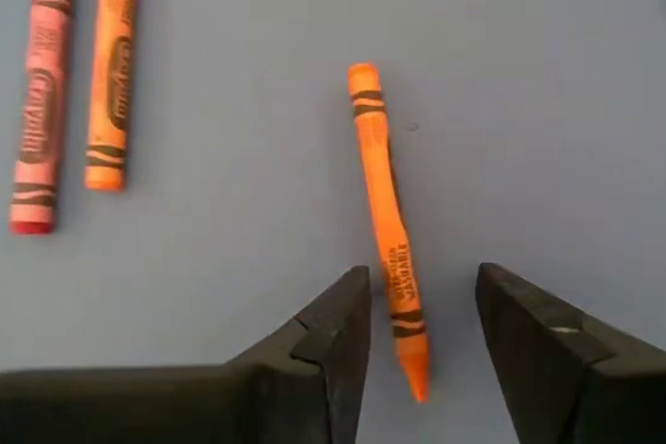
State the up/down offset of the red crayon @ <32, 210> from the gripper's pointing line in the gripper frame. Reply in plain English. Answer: Just 0.7 inches up.
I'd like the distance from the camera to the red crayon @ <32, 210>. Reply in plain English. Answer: 4.5 inches or so.
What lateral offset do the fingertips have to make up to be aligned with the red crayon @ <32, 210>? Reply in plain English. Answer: I'd say 4.4 inches to the left.
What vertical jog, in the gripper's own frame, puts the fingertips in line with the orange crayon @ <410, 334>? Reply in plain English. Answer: Go 0.3 inches down.
